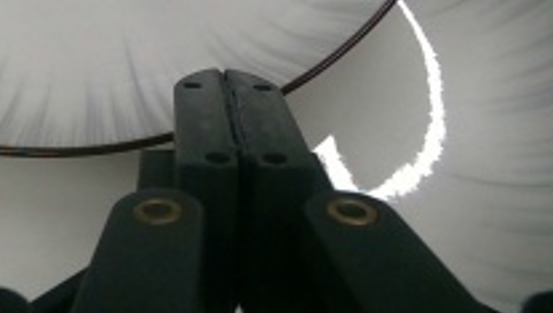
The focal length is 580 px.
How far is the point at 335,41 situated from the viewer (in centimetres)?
12.7

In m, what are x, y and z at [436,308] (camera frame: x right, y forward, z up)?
(0.014, 0.057, -0.014)

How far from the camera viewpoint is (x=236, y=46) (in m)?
0.133

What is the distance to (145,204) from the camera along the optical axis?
70 millimetres

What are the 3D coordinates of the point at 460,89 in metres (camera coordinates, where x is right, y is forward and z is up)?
(0.047, 0.160, 0.018)

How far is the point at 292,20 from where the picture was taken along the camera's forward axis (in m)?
0.135

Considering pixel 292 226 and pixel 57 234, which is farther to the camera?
pixel 57 234

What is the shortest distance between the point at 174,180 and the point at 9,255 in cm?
5.2

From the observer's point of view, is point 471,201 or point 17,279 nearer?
point 17,279

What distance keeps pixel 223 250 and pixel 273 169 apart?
1.3 centimetres

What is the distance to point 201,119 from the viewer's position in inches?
3.42

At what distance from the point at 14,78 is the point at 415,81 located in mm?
100

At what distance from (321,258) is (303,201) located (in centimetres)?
1.2

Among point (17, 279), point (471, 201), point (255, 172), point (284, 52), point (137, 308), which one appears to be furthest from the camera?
point (471, 201)

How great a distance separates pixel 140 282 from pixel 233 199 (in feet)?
0.069

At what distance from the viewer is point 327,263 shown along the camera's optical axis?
2.52 inches

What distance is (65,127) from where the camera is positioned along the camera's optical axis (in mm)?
119

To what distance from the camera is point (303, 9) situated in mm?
135

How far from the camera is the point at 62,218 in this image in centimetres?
11.8

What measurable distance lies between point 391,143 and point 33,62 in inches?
3.56

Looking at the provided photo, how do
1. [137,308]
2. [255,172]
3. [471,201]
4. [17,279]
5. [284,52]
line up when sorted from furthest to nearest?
[471,201] > [284,52] > [17,279] > [255,172] > [137,308]

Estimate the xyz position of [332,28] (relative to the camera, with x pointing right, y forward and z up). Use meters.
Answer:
(0.012, 0.129, 0.028)
